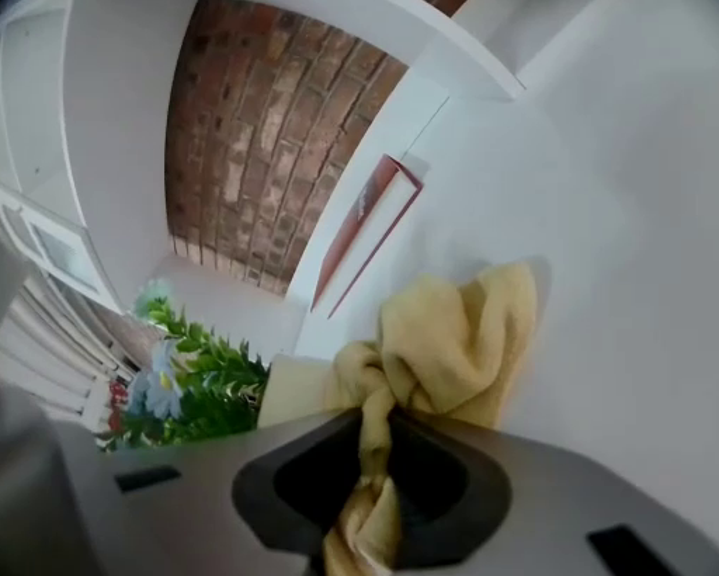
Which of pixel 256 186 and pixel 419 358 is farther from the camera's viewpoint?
pixel 256 186

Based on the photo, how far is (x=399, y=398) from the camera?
3.82 inches

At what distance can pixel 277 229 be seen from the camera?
60.3cm

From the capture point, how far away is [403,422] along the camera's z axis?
3.18 inches

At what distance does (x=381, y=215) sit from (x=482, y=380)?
0.694 ft

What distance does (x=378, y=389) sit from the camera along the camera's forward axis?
0.100 metres

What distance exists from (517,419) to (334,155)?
1.757ft

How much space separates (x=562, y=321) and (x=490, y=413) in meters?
0.058

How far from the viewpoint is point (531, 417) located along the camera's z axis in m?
0.056

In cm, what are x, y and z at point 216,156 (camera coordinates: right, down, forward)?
(-36.0, -33.4, 44.6)

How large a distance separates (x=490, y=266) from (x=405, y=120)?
35.6 cm

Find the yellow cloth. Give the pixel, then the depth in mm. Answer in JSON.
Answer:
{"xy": [459, 347], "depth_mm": 94}

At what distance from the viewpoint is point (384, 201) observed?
0.239 metres

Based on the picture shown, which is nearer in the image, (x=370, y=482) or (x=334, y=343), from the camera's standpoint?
(x=370, y=482)

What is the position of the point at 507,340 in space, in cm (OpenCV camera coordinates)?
(7.2, 2.5, 8.8)

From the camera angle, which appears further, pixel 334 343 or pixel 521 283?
pixel 334 343

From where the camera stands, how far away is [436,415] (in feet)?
0.296

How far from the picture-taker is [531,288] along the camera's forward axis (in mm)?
86
